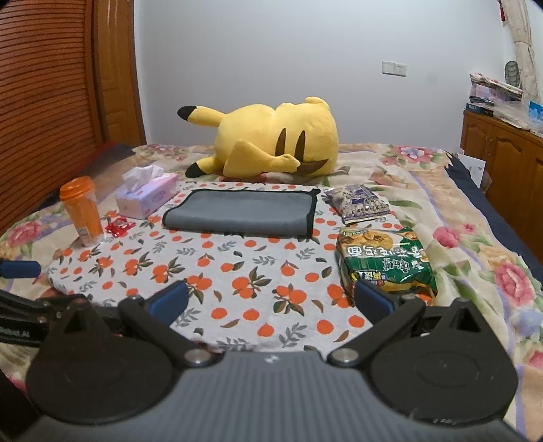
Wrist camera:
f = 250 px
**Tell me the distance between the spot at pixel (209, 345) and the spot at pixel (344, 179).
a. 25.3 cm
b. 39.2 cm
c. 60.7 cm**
c

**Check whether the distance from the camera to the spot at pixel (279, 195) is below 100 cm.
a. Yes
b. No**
a

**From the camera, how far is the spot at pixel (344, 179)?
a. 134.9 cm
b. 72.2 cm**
b

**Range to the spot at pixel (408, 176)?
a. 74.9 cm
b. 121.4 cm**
a

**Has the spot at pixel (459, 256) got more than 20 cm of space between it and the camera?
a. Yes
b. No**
a

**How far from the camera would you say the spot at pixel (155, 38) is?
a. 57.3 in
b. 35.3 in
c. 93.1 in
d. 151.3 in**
a

